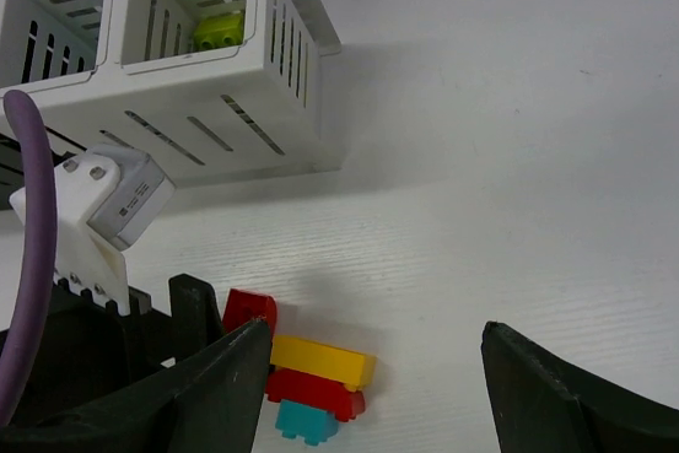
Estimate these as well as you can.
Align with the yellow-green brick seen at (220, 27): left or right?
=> left
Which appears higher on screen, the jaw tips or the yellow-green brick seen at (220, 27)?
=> the yellow-green brick seen at (220, 27)
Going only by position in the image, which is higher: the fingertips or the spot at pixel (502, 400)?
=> the fingertips
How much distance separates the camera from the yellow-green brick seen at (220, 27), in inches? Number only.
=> 12.5
